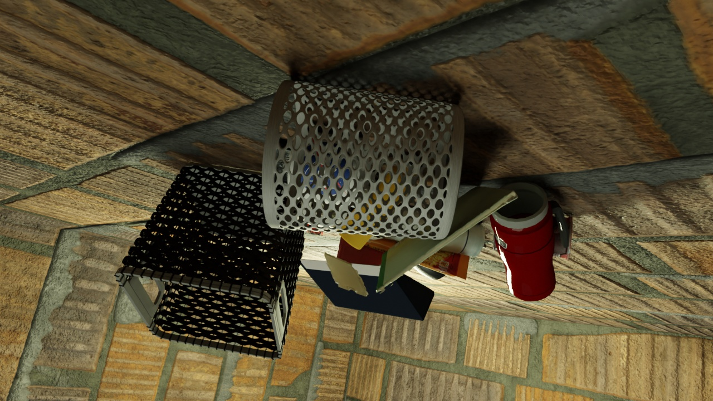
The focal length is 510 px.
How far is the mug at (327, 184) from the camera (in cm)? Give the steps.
Edges: (327, 126), (327, 230)
True span parallel to the image plane ≈ 13.8 cm
Span in the image = 230 - 126 = 104 px
Distance from the camera = focal length * true span / span in the image = 510 * 13.8 / 104 = 67.7 cm
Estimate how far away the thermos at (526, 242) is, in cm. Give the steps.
Edges: (529, 183), (529, 301)
True span parallel to the image plane ≈ 17.7 cm
Span in the image = 301 - 183 = 118 px
Distance from the camera = focal length * true span / span in the image = 510 * 17.7 / 118 = 76.5 cm
